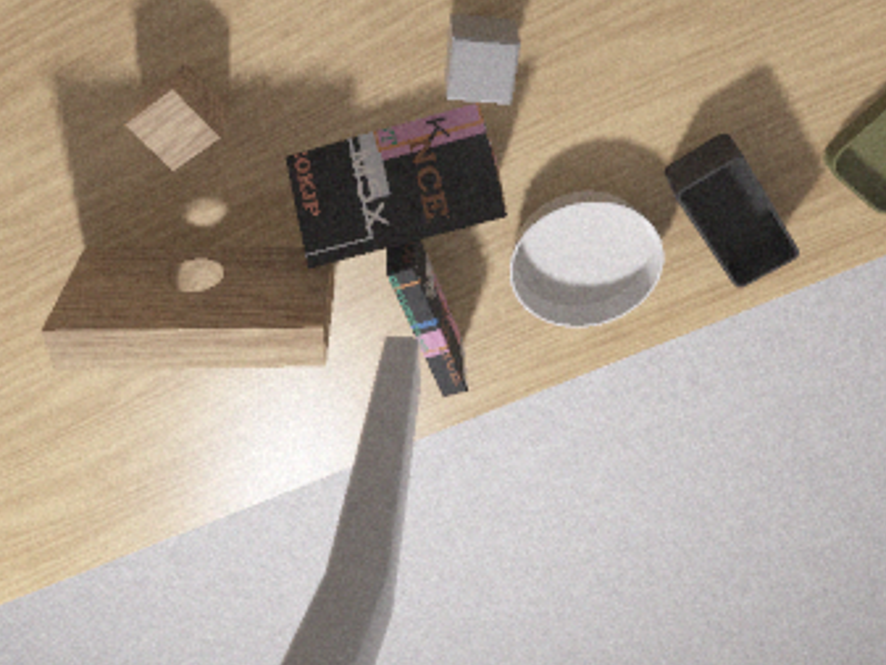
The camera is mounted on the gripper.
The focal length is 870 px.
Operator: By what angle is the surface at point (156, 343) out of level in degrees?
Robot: 2
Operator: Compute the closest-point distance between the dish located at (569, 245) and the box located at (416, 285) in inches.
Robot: 1.4
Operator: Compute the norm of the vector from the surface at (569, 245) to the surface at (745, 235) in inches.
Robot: 3.5
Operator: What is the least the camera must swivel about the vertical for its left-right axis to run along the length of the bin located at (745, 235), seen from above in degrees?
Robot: 53
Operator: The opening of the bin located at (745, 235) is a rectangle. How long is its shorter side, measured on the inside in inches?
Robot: 1.2
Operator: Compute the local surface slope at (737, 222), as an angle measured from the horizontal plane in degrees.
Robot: 0
